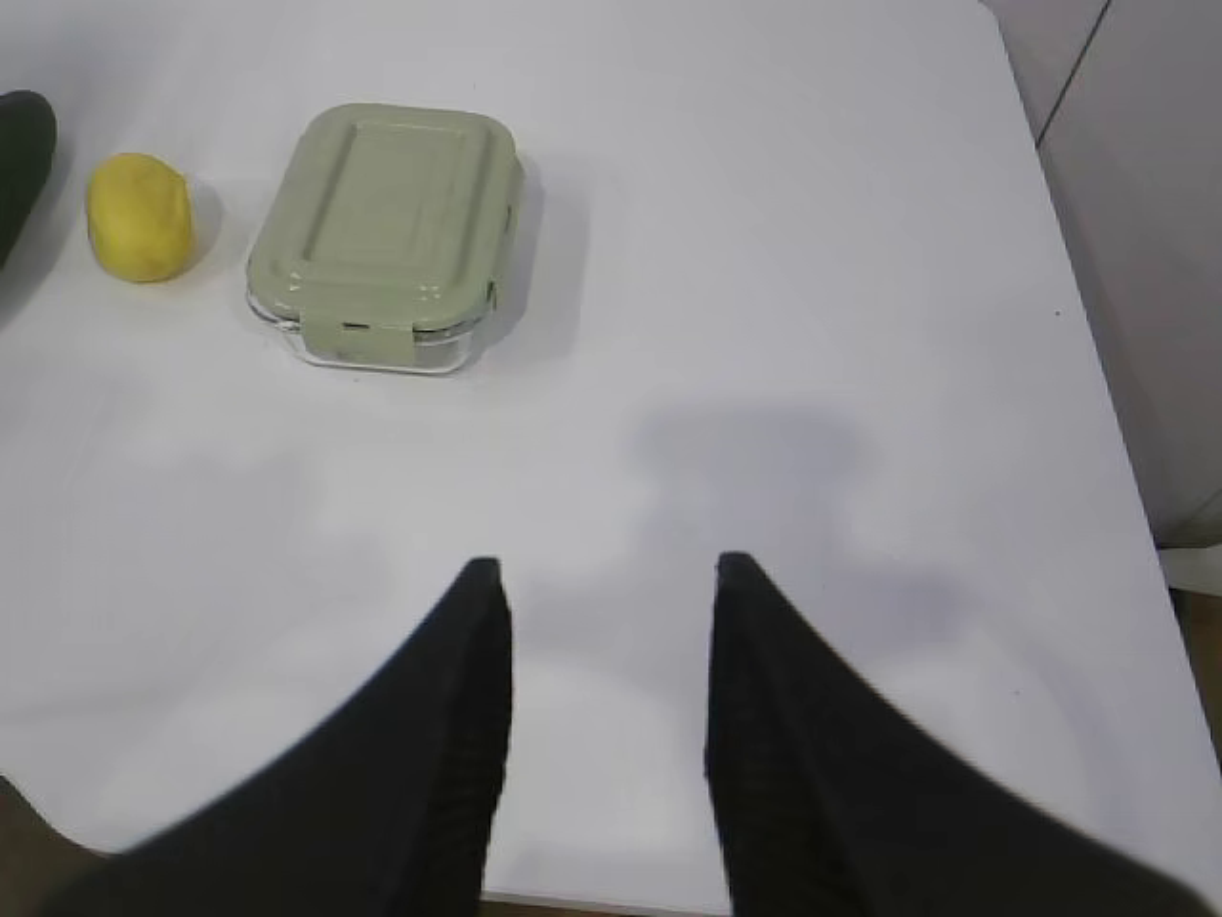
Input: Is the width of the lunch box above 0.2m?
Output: no
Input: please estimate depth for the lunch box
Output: The lunch box sits 0.412m from the camera.
